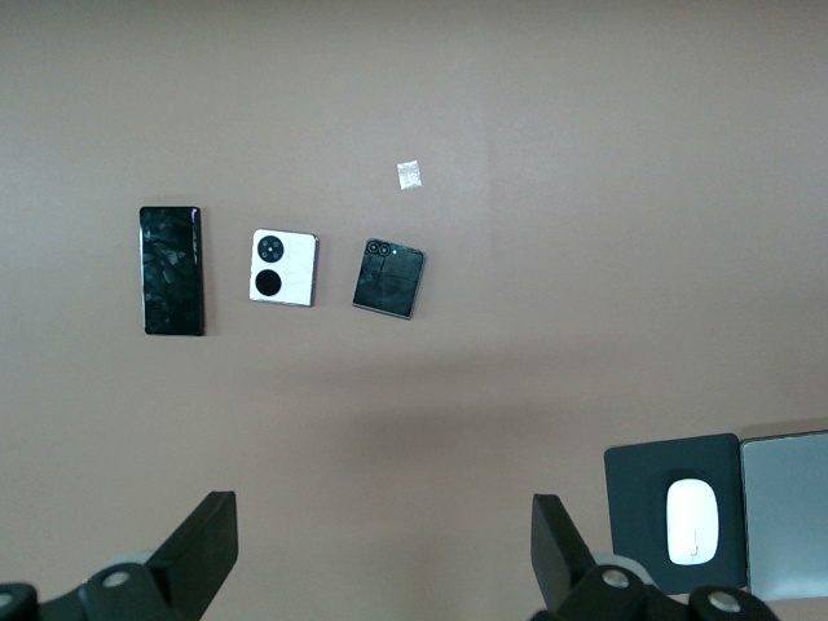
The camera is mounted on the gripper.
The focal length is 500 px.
A point further along the ray from the black phone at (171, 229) past the white mouse lies on which side of the white mouse, right or left? right
To shift the view from the white mouse toward the black phone, should the camera pan right or left? left
